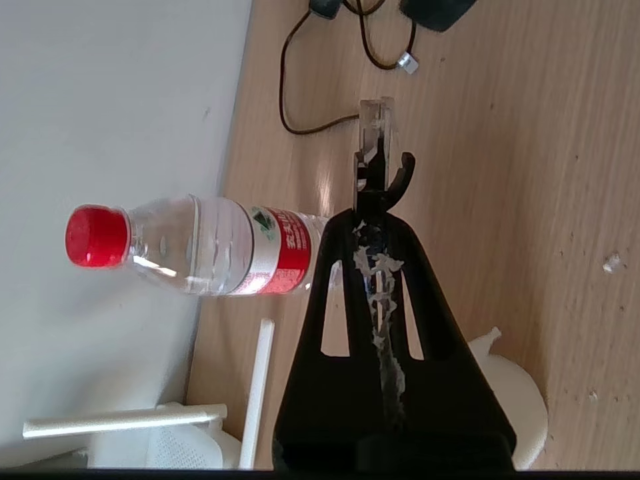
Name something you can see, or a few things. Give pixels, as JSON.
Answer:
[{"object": "water bottle", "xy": [203, 243]}, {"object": "ethernet cable", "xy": [377, 126]}]

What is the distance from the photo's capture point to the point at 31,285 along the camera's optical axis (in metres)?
0.384

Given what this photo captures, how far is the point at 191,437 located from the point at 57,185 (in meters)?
0.277

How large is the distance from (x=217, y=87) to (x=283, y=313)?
26.3 centimetres

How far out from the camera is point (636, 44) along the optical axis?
0.849 feet

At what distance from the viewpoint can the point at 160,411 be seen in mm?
418

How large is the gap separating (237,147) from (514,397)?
376 millimetres

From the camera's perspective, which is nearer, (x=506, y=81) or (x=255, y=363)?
(x=506, y=81)

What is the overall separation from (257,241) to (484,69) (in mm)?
211

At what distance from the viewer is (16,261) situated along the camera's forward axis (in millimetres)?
374

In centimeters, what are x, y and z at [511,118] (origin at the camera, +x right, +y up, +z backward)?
(13.6, 8.6, -30.4)

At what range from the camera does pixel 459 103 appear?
0.331m

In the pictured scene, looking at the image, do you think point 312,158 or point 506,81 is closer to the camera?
point 506,81

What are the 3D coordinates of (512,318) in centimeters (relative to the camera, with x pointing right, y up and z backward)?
(13.2, -5.4, -29.3)

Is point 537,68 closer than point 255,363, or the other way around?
point 537,68

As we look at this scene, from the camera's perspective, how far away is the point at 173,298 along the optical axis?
488 mm

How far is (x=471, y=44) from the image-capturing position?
1.080ft

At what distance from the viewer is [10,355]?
1.245 feet
